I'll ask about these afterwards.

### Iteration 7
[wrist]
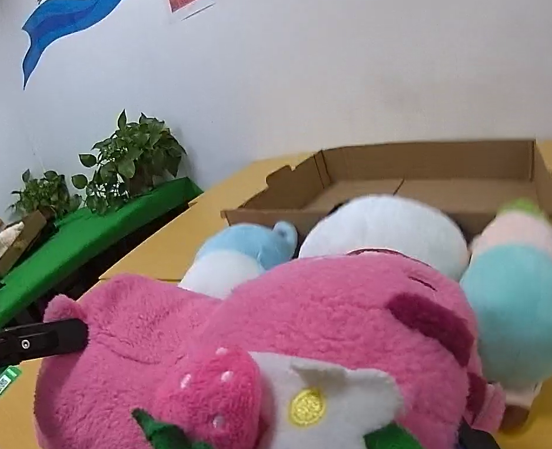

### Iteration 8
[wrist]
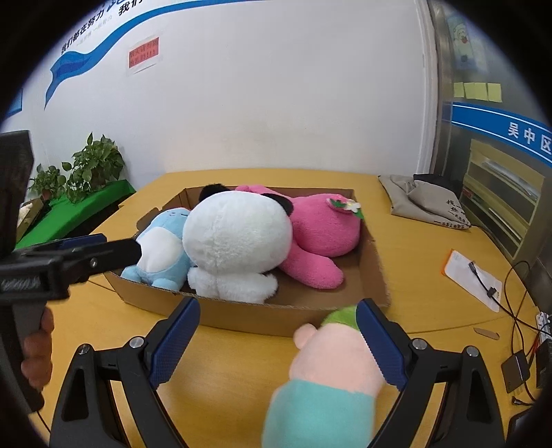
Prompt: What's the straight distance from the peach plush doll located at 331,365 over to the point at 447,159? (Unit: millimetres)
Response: 1093 millimeters

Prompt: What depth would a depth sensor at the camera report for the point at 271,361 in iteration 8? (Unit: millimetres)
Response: 252 millimeters

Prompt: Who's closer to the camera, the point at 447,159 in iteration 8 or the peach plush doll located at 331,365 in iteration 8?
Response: the peach plush doll located at 331,365 in iteration 8

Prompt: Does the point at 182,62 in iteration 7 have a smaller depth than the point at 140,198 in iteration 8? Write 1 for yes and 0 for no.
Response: 0

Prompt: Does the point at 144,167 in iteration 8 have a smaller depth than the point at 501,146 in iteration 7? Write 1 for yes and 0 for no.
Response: 0

